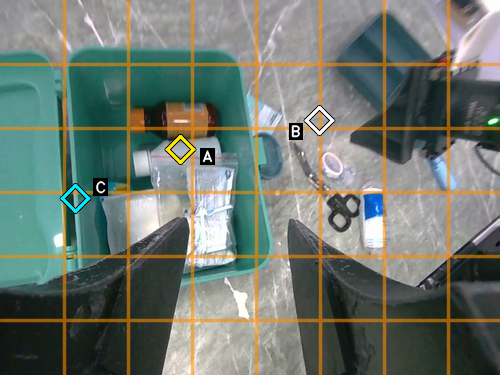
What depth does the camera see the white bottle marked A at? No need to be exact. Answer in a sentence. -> That's 35 cm.
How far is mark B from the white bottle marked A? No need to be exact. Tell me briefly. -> Just about 23 cm.
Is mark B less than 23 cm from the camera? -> No.
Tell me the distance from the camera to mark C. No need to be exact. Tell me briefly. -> Roughly 23 cm.
